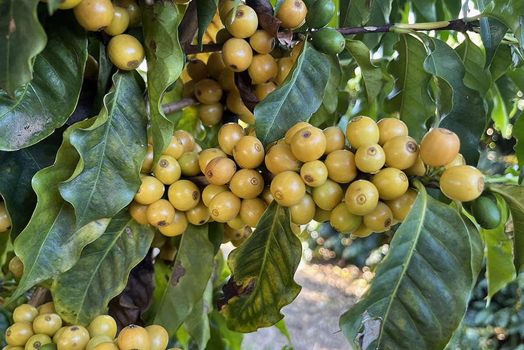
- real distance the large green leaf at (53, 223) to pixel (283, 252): 91 millimetres
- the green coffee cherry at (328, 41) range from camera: 228 millimetres
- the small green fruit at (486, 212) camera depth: 205 millimetres
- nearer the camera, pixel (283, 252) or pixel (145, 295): Pixel (283, 252)
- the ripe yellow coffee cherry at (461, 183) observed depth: 190 millimetres
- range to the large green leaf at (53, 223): 210 millimetres
